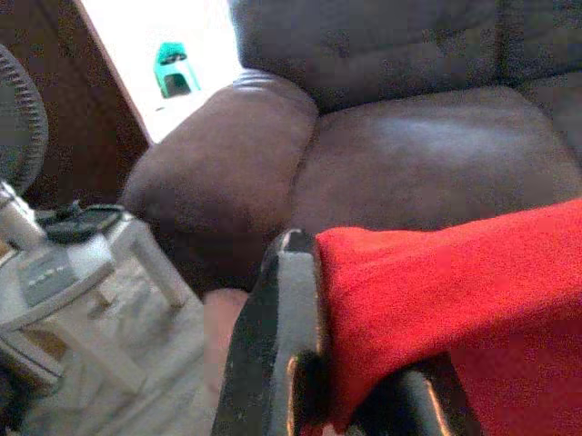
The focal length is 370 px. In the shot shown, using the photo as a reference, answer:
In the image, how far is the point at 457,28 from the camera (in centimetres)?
82.5

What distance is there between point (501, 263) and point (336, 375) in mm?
32

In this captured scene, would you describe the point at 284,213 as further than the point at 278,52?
No

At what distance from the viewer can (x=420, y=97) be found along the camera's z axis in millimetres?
852

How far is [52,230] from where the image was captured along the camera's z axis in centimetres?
75.6

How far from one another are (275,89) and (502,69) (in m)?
0.524

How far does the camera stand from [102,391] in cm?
90.5

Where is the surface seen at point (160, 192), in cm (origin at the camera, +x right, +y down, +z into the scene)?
(-20.3, -3.8, 56.2)

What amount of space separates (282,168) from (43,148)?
1.326 feet

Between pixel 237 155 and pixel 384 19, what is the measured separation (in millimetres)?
508

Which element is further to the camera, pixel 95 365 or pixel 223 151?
pixel 95 365

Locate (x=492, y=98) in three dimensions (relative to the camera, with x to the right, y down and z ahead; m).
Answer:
(0.425, -0.254, 0.785)

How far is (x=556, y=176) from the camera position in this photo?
20.81 inches

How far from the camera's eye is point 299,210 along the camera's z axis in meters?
0.608

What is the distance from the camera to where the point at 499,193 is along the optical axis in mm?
538

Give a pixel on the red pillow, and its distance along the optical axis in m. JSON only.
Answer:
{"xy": [454, 300], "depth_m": 0.056}

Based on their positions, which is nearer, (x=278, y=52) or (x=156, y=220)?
(x=156, y=220)

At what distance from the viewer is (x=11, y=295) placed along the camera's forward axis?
2.282ft
